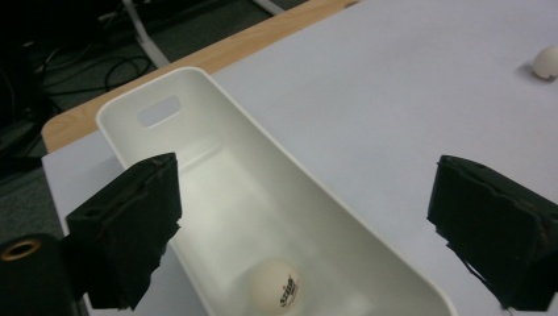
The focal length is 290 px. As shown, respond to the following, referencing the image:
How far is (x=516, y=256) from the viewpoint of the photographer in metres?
0.062

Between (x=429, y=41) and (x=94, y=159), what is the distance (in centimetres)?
48.2

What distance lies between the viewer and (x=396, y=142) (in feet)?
1.035

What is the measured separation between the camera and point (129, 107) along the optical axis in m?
0.254

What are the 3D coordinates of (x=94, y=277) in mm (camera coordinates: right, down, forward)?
(-40, 26, 62)

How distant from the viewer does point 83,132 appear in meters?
0.389

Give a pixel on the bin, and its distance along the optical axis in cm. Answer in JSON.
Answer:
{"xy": [217, 132], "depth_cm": 31.5}

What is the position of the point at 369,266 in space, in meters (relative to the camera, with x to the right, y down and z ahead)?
(0.060, 0.072, 0.189)

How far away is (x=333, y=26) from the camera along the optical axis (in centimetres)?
46.4

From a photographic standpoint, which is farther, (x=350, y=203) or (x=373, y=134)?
(x=373, y=134)

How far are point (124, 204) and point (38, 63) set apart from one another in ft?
7.024

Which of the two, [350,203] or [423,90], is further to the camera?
[423,90]

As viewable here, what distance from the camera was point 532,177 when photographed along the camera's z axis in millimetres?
281

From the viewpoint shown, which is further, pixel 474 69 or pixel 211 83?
pixel 474 69

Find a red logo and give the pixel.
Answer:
[287, 292]

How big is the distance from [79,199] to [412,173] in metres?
0.346

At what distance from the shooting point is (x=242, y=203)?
281mm

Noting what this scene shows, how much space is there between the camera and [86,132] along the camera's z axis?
15.32 inches
